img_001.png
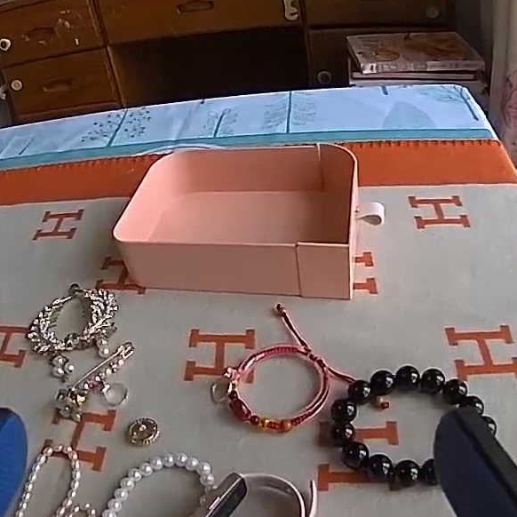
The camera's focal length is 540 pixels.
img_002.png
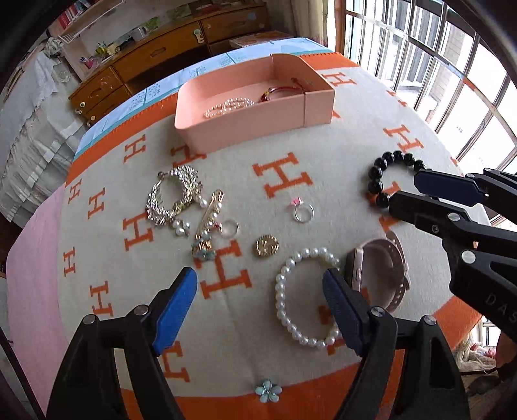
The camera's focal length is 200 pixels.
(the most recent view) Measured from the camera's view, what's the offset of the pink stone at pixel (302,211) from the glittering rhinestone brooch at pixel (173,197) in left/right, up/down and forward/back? 13.3 centimetres right, 1.7 centimetres down, 3.0 centimetres back
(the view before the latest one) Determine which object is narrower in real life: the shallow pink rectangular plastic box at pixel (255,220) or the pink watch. the pink watch
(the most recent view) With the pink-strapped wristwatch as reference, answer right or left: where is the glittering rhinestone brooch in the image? left
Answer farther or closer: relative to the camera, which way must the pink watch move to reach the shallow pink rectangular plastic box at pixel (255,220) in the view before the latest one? farther
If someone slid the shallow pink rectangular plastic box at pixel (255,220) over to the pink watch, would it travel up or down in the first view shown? down
